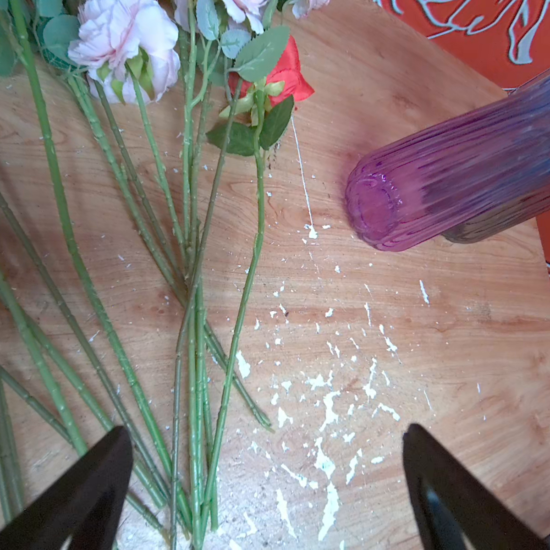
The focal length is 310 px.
[request] Suppose the camera faces due south. Is the rose stem near (259,94) on the east or west side of the purple vase near (470,176)?
[reply] East.
[request] If the purple vase near (470,176) were nudged slightly to the left from the camera's view, would the purple vase near (470,176) and the rose stem near (259,94) end up closer together or further apart?
[reply] Closer together.
